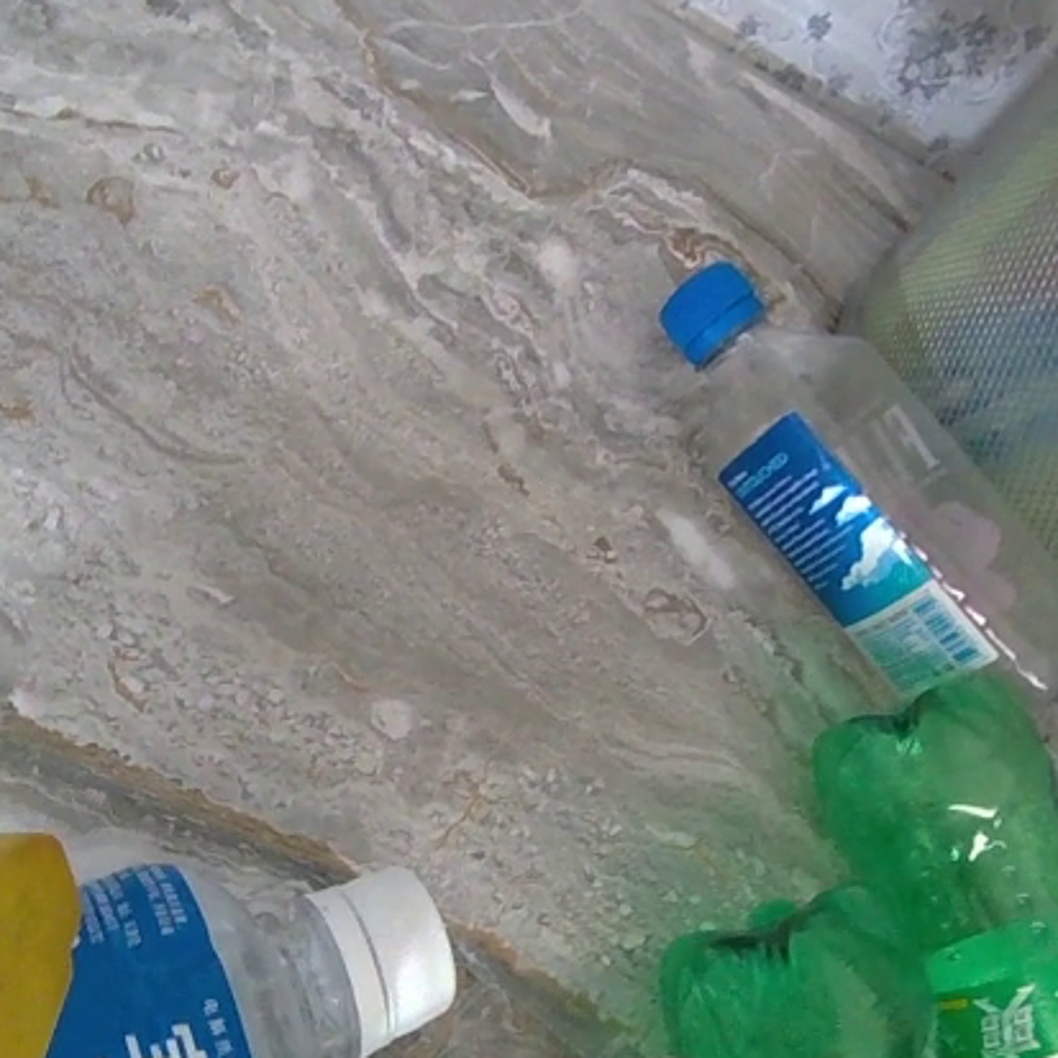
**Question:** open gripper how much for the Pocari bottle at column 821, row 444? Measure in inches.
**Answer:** Roughly 2.4 inches

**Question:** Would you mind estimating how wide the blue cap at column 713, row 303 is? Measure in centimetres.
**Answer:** Roughly 3.1 centimetres

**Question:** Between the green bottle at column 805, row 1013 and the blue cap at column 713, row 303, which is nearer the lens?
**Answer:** The green bottle

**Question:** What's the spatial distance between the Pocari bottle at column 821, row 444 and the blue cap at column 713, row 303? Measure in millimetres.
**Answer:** Roughly 58 millimetres

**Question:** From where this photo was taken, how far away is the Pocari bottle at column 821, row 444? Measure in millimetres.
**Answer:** Roughly 288 millimetres

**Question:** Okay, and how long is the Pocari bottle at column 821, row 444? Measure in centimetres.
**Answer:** Roughly 14.9 centimetres

